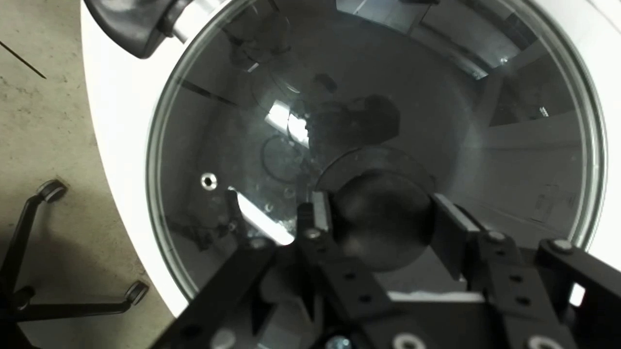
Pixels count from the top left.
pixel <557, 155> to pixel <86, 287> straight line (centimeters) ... 139
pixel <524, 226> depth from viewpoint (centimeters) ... 24
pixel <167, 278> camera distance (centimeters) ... 35
